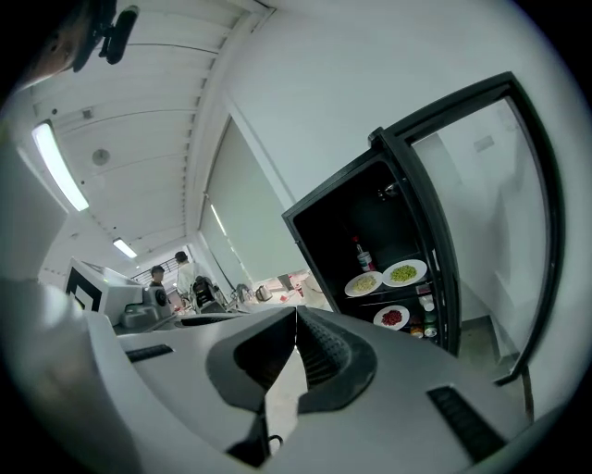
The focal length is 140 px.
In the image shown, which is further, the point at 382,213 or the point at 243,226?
the point at 243,226

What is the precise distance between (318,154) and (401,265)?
25.60 inches

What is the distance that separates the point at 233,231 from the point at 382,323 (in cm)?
208.6

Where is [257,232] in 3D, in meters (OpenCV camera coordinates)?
(-0.458, -0.061, 1.595)

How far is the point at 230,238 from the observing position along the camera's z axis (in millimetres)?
2195

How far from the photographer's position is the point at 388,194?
11.94 inches

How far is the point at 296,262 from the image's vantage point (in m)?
1.337

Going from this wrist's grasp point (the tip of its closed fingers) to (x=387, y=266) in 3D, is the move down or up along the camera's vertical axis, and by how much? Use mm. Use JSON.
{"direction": "down", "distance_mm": 80}

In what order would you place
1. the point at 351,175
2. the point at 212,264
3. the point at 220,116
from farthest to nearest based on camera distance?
the point at 212,264 > the point at 220,116 > the point at 351,175

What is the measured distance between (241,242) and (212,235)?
4.704ft

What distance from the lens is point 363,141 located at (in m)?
0.516

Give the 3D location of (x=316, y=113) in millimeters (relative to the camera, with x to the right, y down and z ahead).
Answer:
(103, -645, 580)

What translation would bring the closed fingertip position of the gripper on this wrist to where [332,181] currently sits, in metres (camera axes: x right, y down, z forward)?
(0.098, -0.196, 0.231)

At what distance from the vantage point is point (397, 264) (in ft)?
1.497

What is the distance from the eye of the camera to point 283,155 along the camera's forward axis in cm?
81.2

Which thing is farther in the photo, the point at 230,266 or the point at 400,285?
the point at 230,266

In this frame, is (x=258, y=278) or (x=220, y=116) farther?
(x=258, y=278)

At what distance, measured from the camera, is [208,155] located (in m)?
1.607

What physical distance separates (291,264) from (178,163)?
7.595 feet

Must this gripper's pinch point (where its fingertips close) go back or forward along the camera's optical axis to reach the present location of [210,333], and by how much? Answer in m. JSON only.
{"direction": "back", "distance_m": 0.055}

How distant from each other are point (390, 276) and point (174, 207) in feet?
12.337

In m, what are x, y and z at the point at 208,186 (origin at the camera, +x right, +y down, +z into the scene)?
(-1.535, -0.897, 2.123)

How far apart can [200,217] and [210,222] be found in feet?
2.126

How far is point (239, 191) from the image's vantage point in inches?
60.95

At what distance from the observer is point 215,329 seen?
0.188 ft

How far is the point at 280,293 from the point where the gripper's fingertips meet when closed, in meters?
1.842

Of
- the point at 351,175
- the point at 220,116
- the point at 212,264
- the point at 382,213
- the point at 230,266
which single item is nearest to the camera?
the point at 351,175
